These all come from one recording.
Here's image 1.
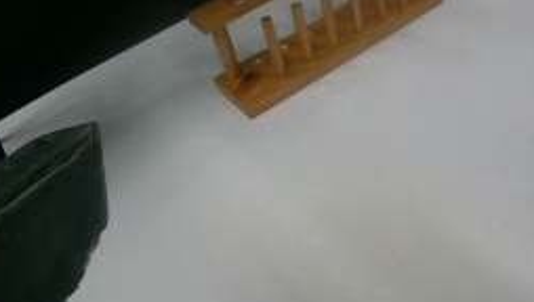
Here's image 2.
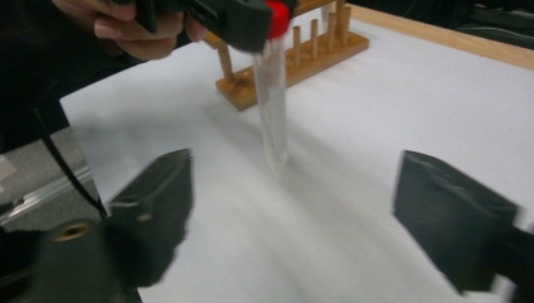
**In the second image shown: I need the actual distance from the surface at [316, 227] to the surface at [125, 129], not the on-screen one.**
About 0.279m.

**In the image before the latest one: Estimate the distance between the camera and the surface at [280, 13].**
About 0.521m.

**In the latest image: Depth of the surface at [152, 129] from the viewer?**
About 0.356m.

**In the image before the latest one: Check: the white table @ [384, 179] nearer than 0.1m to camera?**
No.

